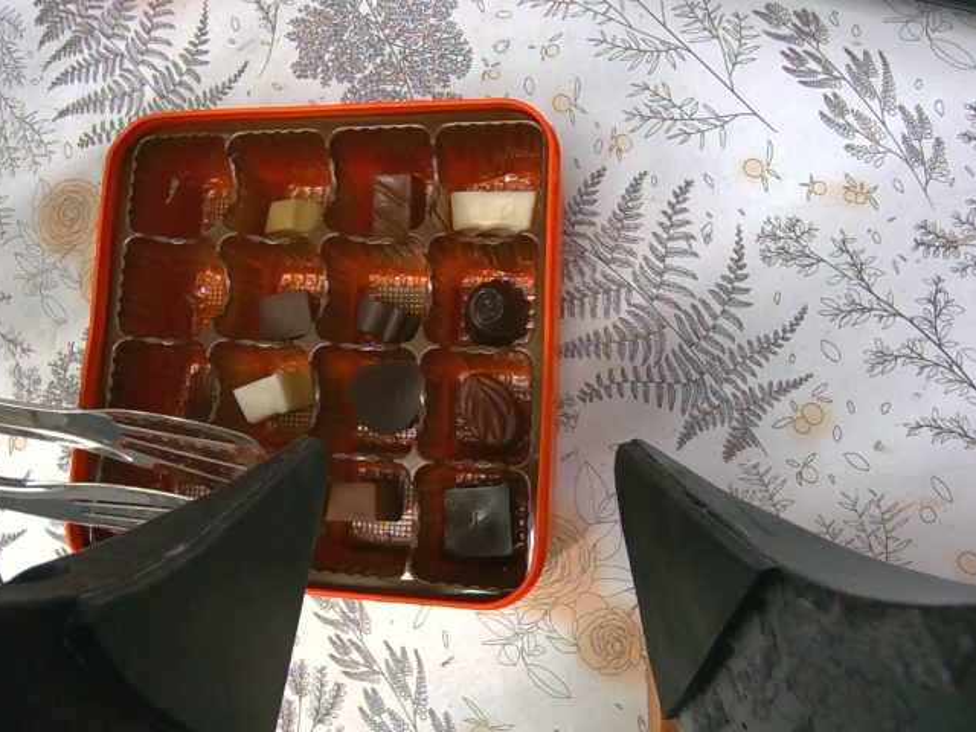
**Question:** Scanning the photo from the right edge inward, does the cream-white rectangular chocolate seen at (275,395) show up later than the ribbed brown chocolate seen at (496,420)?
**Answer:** yes

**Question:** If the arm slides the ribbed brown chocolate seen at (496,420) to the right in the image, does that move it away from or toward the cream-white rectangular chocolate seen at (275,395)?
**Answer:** away from

